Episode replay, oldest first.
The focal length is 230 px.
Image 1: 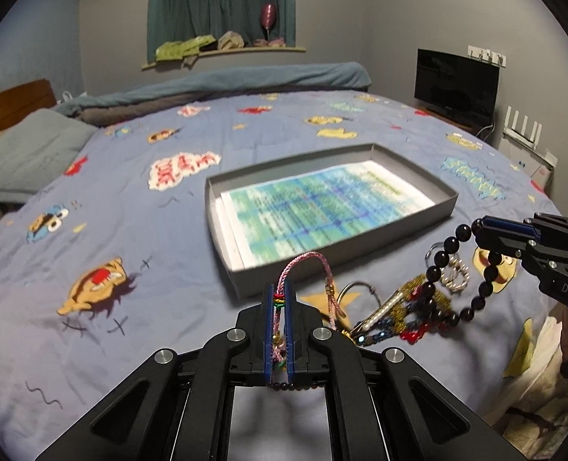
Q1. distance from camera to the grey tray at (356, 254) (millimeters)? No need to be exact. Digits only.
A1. 216

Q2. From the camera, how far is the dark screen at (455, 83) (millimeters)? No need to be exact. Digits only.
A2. 1037

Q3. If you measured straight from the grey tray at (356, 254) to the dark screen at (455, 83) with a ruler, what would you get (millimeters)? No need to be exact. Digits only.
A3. 1721

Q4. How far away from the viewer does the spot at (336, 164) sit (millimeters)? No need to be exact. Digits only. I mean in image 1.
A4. 374

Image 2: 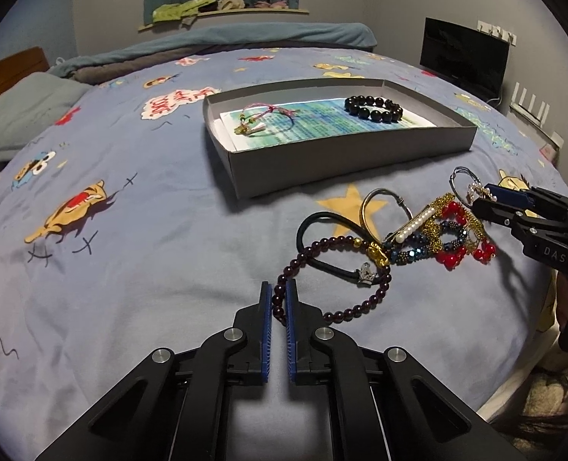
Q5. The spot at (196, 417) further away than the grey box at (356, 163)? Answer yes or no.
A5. No.

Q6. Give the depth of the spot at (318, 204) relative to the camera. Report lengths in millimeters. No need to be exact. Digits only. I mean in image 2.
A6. 157

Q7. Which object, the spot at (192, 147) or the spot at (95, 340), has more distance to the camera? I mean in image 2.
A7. spot at (192, 147)

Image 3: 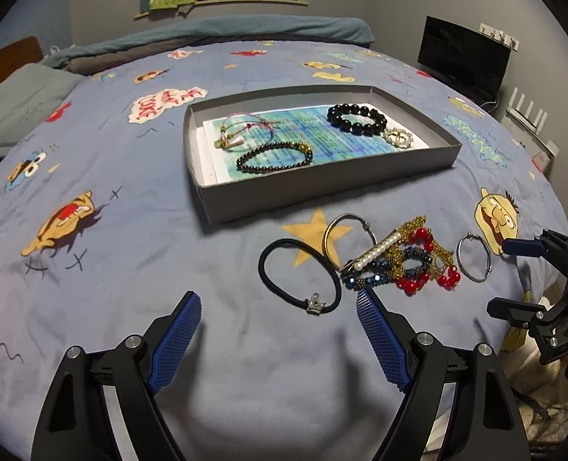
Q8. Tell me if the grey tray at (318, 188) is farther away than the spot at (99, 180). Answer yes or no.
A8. No.

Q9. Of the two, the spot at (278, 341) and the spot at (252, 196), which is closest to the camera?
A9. spot at (278, 341)

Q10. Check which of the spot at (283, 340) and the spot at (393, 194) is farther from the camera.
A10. spot at (393, 194)

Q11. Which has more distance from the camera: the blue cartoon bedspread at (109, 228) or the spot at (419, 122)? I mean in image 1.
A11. spot at (419, 122)

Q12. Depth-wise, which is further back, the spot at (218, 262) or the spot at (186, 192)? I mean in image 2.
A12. spot at (186, 192)

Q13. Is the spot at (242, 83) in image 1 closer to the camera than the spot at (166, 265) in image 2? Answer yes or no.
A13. No.

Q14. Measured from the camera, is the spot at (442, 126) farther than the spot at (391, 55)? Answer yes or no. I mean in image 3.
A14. No.

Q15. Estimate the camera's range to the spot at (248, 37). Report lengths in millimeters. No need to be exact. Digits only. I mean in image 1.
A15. 2059

